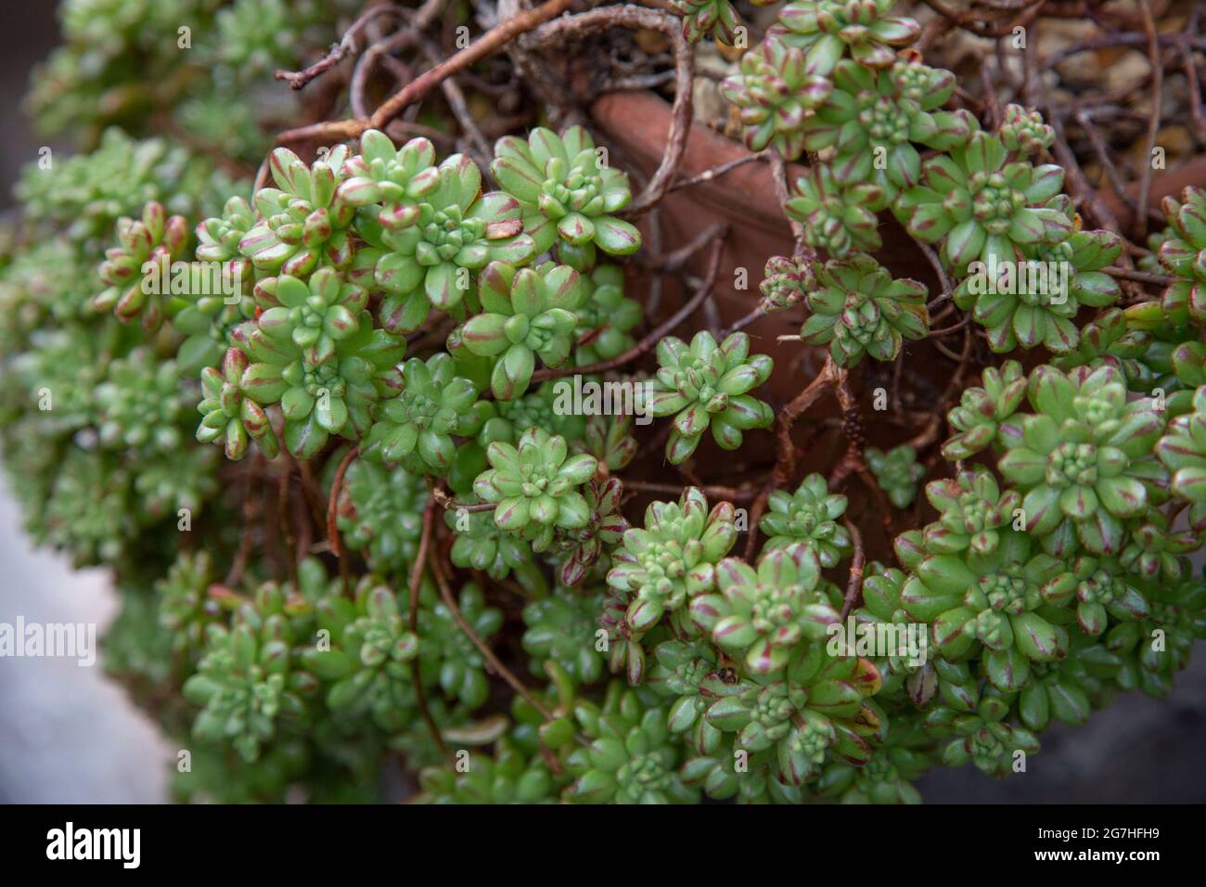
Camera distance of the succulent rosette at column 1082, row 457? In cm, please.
It's about 30.4 cm away.
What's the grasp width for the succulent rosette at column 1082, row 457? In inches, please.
1.2 in or so.
